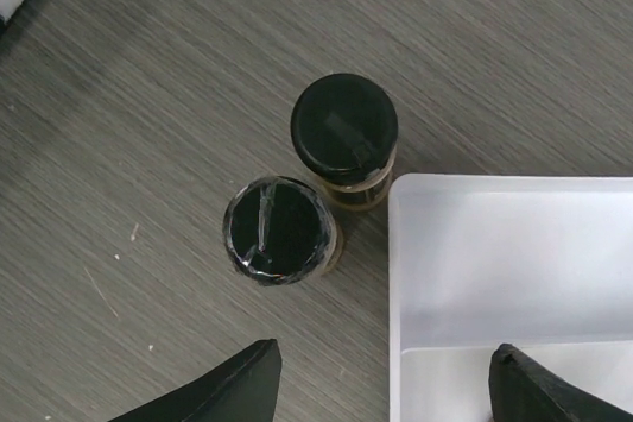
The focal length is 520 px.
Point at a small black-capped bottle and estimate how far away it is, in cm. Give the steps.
Pixel: (342, 113)
Endpoints: (292, 142), (396, 142)
Span in pixels = 396 - 292 = 104 px
Real span: about 3.9 cm
Depth = focal length * real span / span in pixels = 520 * 3.9 / 104 = 19.5 cm
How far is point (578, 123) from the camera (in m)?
0.30
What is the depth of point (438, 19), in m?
0.29
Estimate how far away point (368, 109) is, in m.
0.19
